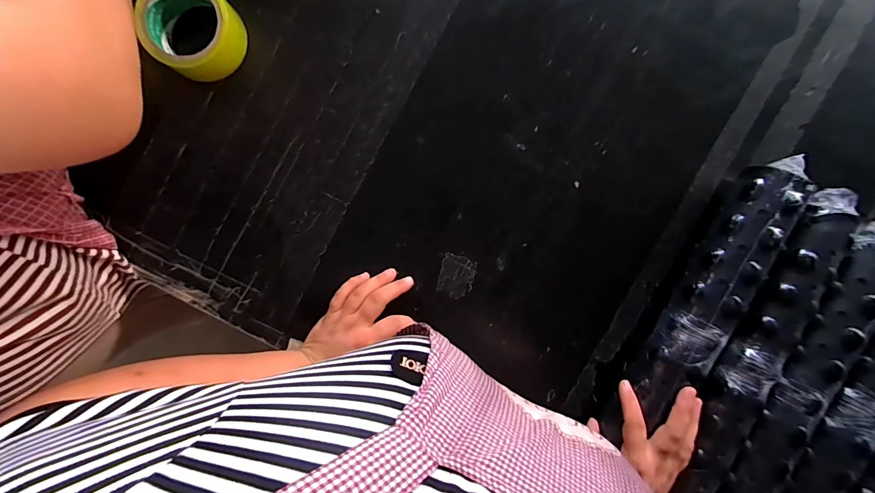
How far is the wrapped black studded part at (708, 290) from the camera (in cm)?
45.2
